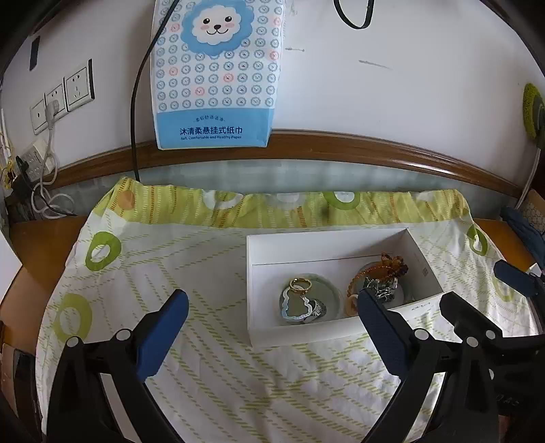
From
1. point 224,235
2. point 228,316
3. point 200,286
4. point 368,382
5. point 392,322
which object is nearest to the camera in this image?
point 392,322

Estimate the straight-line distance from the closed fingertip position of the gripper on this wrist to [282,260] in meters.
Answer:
0.096

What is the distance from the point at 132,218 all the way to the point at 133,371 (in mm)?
295

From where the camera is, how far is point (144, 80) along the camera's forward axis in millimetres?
209

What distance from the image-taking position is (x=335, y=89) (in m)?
0.249

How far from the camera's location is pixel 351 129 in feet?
0.949

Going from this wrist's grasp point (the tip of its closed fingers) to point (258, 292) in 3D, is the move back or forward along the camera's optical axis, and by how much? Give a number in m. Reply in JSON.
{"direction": "forward", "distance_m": 0.072}

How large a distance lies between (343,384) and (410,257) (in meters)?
0.156

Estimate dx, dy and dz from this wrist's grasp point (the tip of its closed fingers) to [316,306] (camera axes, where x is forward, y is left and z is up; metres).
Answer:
(0.050, -0.040, -0.035)

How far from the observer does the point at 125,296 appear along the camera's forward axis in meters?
0.180

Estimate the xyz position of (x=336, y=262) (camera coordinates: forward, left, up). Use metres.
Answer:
(0.231, -0.073, -0.036)

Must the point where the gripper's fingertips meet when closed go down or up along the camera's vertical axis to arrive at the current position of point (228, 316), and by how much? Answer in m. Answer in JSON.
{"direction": "down", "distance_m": 0.045}

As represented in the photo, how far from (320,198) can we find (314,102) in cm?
15.0

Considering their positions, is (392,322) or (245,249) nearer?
(392,322)

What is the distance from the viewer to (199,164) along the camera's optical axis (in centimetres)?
30.7

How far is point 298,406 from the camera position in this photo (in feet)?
0.396

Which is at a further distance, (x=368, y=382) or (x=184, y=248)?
(x=184, y=248)

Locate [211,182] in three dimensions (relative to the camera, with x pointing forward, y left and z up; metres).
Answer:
(0.327, 0.101, 0.080)

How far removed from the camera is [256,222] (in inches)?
11.14

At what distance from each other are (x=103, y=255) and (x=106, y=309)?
82 mm

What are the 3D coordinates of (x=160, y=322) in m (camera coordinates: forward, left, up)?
(0.065, 0.042, -0.034)

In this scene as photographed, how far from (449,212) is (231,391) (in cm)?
44.4

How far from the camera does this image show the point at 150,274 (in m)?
0.208

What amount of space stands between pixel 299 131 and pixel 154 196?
242 mm

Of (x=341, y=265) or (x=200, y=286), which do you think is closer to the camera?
(x=200, y=286)

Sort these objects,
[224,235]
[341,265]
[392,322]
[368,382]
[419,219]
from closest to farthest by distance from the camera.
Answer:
[392,322] < [368,382] < [341,265] < [224,235] < [419,219]

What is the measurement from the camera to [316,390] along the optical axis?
130 millimetres
